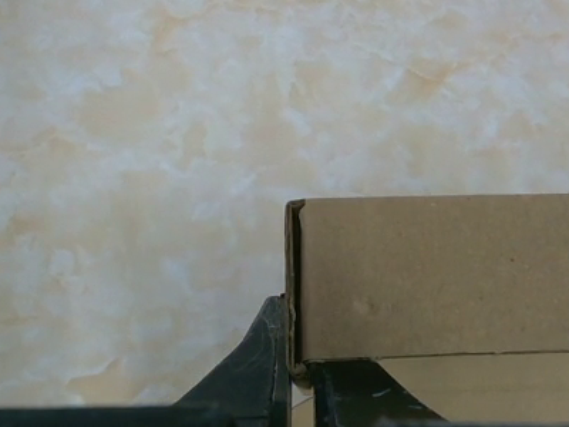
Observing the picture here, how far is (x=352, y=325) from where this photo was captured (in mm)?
93

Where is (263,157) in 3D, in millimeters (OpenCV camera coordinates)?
(-14, -38, 379)

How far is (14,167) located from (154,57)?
118mm

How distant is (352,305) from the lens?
94mm

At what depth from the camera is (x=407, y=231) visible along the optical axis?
97mm

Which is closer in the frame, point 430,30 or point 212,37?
point 212,37

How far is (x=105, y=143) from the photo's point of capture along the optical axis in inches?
14.26

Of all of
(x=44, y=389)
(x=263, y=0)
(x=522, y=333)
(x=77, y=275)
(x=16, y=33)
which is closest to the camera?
(x=522, y=333)

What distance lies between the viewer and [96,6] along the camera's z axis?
395mm

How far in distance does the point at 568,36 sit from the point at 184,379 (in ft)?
1.371

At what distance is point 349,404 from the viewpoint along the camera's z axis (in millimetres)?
77

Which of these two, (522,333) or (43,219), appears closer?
(522,333)

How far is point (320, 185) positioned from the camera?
1.246 feet

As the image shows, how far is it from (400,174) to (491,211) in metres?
0.302

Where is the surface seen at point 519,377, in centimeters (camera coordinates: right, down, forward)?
(9.1, 6.4, 20.9)

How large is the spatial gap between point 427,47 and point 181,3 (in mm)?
190

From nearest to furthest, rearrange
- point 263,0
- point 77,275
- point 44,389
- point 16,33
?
point 44,389
point 77,275
point 16,33
point 263,0

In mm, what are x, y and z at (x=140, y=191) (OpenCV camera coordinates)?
(-91, -14, 355)

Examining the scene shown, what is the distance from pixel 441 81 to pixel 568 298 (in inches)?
14.36

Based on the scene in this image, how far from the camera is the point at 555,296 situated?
0.091 m

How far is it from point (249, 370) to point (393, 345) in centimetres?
2.4

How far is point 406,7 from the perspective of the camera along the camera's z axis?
0.447 m
